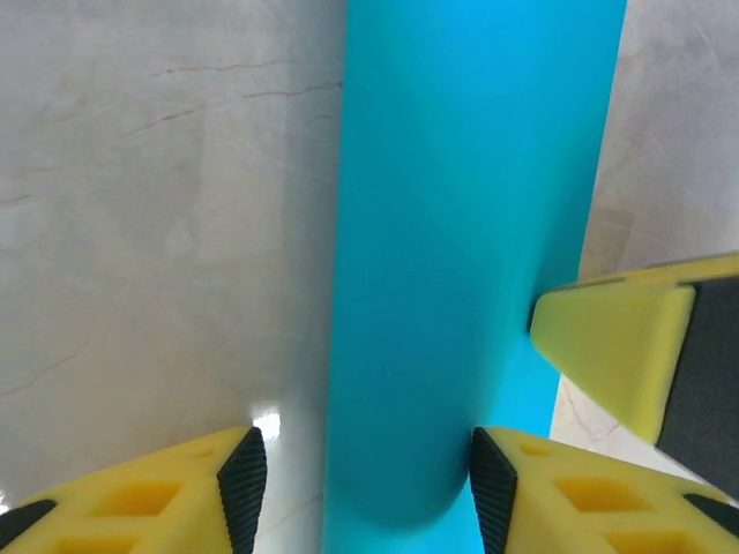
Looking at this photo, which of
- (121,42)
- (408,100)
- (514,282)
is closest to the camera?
(121,42)

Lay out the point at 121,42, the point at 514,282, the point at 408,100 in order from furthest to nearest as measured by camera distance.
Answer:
1. the point at 514,282
2. the point at 408,100
3. the point at 121,42

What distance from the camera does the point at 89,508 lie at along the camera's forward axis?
6.1cm

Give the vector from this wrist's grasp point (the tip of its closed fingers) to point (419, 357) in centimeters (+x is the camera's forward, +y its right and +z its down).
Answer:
(1.1, 1.2, -1.7)

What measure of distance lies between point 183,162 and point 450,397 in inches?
3.09

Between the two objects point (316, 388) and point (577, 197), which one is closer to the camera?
point (316, 388)

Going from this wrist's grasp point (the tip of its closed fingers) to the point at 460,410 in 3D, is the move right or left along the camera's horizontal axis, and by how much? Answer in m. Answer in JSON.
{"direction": "right", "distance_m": 0.023}

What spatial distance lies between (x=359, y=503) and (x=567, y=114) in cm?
10.8

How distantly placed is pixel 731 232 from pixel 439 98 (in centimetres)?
14.5

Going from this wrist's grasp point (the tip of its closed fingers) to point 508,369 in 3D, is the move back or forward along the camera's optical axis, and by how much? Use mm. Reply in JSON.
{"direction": "forward", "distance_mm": 27}

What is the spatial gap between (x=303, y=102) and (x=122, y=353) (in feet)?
0.18

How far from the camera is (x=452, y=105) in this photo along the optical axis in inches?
3.68

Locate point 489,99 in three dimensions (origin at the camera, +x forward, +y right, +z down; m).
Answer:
(0.097, 0.027, -0.039)

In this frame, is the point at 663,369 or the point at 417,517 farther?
the point at 417,517

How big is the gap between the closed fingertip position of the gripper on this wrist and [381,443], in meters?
0.01

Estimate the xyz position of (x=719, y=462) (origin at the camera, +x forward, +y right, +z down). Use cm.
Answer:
(8.8, 7.0, 3.6)

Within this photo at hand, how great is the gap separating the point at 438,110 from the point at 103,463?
9.3 cm

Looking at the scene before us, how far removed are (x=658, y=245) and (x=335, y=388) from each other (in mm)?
119

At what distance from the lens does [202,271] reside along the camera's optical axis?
0.08m

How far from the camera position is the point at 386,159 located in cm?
9.1

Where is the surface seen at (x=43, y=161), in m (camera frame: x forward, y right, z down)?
(0.067, -0.048, -0.018)

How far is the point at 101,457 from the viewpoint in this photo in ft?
0.27

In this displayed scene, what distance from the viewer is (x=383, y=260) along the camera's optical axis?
9.6 centimetres

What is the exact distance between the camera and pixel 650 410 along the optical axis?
9.3 cm

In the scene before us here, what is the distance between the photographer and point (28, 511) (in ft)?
0.20

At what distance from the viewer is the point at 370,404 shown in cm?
10.3

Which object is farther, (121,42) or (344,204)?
(344,204)
